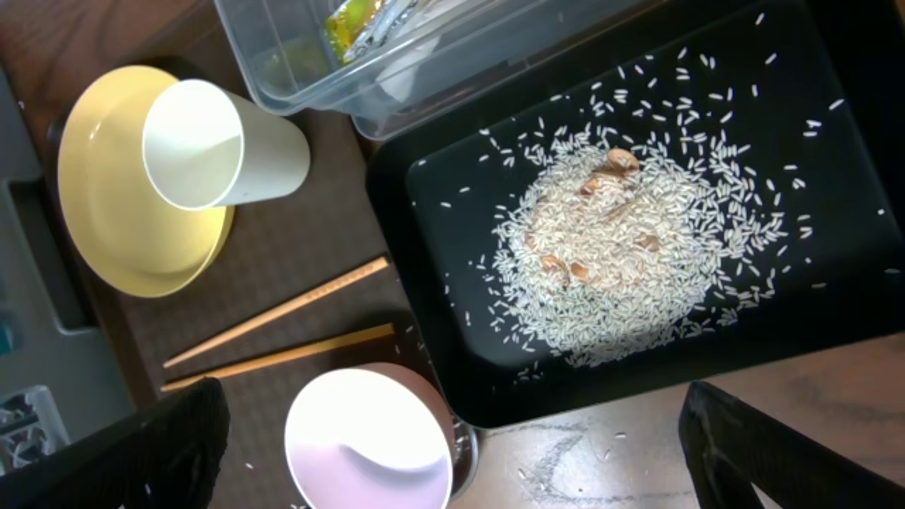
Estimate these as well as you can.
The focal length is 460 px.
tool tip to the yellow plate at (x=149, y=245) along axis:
28.5cm
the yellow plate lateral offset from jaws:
Left 25.9cm
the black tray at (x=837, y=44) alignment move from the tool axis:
Right 19.8cm and up 7.1cm
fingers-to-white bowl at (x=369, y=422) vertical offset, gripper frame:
Down 18.4cm
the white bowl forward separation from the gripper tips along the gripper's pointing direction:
18.4cm
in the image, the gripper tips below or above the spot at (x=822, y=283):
Below
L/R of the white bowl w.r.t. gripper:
Left
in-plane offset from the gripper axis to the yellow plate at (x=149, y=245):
Left 25.9cm and down 8.6cm
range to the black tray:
23.3cm
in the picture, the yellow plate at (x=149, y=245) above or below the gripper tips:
Above
